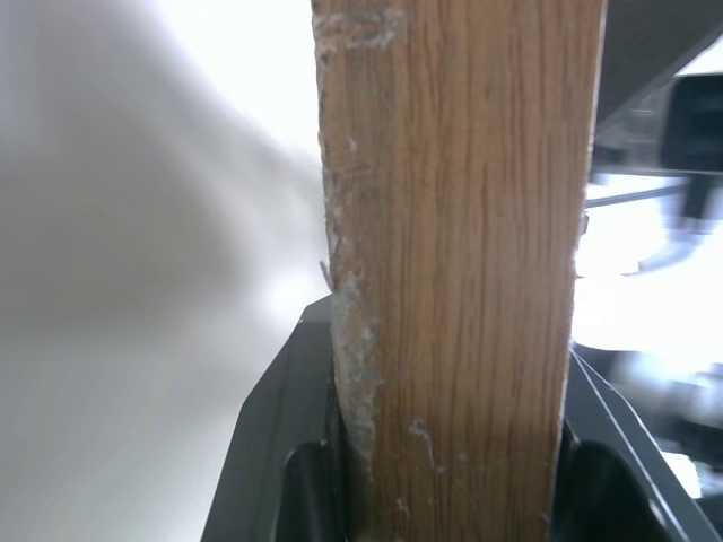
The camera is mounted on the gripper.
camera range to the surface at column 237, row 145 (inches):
6.7
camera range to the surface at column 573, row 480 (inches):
2.4
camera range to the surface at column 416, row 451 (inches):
2.4
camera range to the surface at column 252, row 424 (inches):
2.4
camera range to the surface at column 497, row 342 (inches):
2.3
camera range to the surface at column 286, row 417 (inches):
2.4
